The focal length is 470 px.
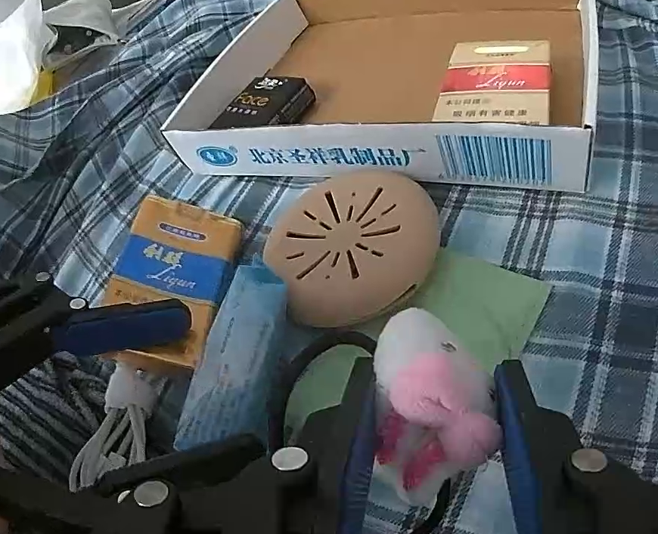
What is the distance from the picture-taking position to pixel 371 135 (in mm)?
201

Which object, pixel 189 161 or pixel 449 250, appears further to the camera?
pixel 189 161

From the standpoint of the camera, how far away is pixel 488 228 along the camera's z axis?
0.634 feet

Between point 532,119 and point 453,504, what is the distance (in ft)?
0.530

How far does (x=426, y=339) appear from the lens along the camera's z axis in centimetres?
11.0

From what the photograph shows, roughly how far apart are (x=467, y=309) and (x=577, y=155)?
0.254ft

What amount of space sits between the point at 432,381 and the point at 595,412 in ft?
0.265

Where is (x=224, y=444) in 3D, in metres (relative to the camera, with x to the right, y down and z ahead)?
(-0.034, 0.054, 0.134)

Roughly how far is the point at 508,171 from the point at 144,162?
0.278m

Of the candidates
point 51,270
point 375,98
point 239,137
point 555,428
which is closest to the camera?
point 555,428

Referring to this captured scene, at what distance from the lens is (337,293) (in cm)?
18.2

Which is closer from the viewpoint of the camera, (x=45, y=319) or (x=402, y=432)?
(x=402, y=432)

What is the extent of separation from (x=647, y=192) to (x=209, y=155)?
0.237 meters

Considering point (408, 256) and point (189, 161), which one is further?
point (189, 161)

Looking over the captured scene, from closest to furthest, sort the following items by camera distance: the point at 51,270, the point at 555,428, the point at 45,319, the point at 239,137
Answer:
the point at 555,428 < the point at 45,319 < the point at 239,137 < the point at 51,270

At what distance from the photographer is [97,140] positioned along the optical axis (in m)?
0.386

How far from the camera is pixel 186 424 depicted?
0.152 m

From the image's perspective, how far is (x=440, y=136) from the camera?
18.5cm

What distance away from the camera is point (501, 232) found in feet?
0.621

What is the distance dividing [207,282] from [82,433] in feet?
0.322

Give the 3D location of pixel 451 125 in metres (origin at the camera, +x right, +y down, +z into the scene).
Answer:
(0.048, -0.058, 0.178)

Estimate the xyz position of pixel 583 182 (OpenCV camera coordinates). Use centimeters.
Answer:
(10.7, -3.7, 17.5)

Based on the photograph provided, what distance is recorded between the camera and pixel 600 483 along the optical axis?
6.3 cm
